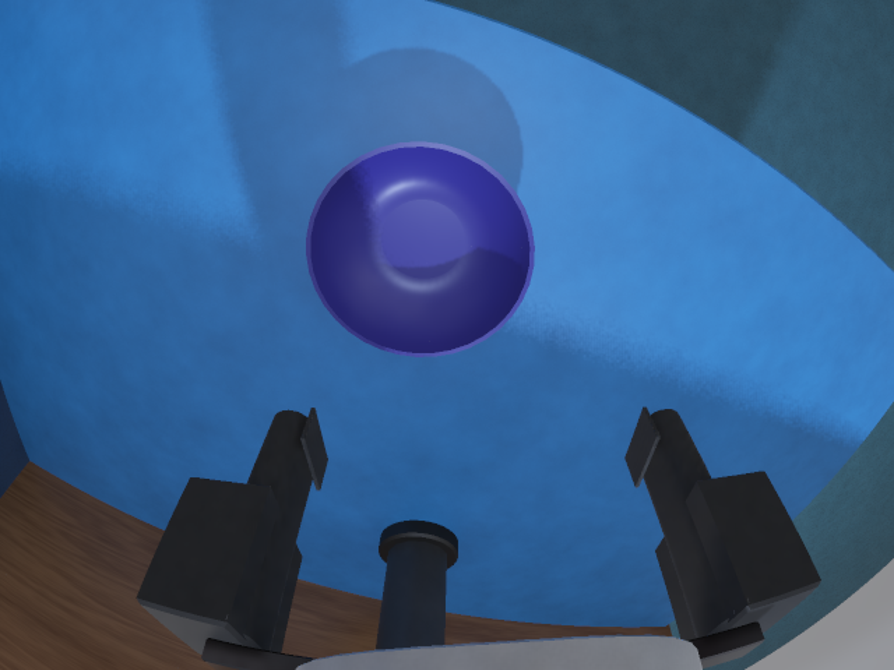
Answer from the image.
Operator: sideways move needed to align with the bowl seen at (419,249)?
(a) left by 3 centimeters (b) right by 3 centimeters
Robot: a
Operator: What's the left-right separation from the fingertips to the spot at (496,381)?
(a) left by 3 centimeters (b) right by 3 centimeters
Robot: b
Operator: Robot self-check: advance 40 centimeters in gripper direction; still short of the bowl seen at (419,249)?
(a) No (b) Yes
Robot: a
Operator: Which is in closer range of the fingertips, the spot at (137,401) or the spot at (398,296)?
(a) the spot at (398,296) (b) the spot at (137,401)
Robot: a
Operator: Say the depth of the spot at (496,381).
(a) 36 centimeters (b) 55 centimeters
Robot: a
